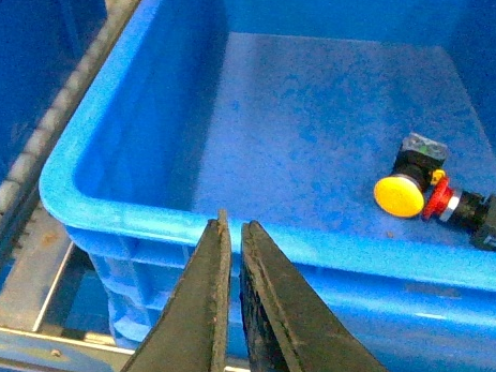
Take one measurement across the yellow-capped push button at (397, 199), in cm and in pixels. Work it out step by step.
True size ~ 3.5 cm
Opposite edges: (390, 214), (407, 178)
Apparent size = sqrt((407 - 390)**2 + (214 - 178)**2) = 40 px
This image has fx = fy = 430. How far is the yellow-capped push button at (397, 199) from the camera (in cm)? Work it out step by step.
Depth = focal length * true size / apparent size = 430 * 3.5 / 40 = 37.6 cm
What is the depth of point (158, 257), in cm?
18.3
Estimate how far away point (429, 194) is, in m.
0.365
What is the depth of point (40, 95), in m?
0.488
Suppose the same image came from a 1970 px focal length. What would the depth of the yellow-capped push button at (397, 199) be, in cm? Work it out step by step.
Depth = focal length * true size / apparent size = 1970 * 3.5 / 40 = 172.4 cm
